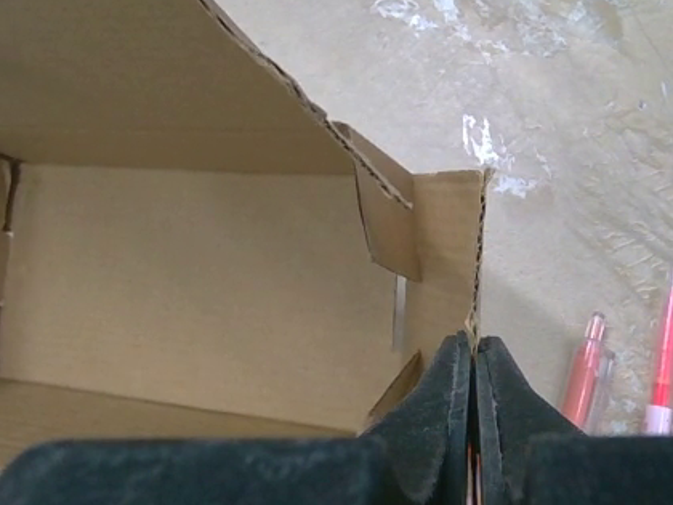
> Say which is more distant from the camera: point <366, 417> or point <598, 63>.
point <598, 63>
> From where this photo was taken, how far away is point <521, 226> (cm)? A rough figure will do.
28 cm
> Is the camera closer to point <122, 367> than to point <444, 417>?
no
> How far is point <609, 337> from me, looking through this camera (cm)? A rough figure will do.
26 cm
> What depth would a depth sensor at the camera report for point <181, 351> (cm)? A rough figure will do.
28 cm
